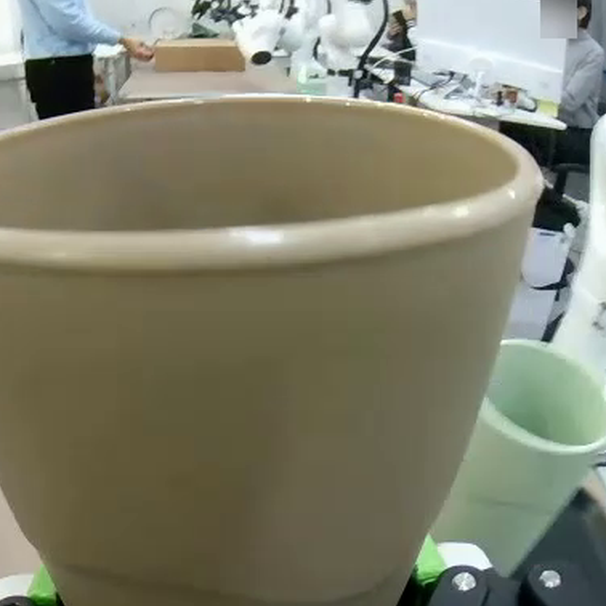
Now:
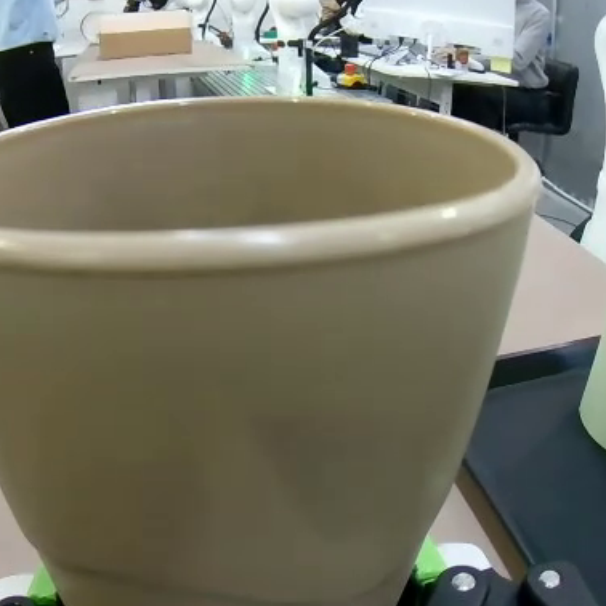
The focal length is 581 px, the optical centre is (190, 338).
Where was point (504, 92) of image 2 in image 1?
[551, 133]
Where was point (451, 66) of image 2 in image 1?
[500, 103]
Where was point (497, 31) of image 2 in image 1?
[545, 74]
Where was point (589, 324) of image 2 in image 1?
hidden
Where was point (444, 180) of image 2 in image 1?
on the gripper
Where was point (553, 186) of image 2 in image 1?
hidden
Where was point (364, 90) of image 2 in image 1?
hidden
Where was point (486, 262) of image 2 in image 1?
on the gripper
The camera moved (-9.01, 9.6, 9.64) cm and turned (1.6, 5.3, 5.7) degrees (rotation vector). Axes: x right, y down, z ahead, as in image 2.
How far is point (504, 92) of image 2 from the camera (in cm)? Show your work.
In image 1: (551, 133)
Lens distortion: too large to triangulate
Depth by eye ≈ 213.3 cm
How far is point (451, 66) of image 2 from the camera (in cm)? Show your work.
In image 1: (500, 103)
Lens distortion: too large to triangulate
Depth by eye ≈ 185.3 cm
